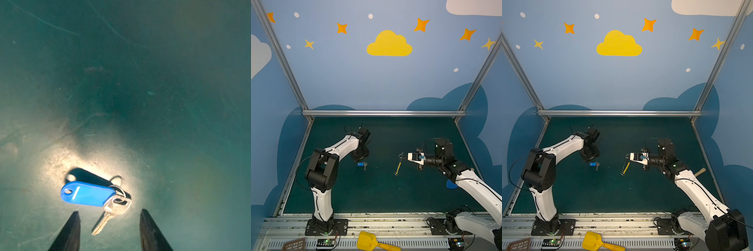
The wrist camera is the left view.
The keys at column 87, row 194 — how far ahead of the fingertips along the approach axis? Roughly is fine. 3 centimetres.
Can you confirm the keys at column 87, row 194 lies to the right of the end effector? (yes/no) No
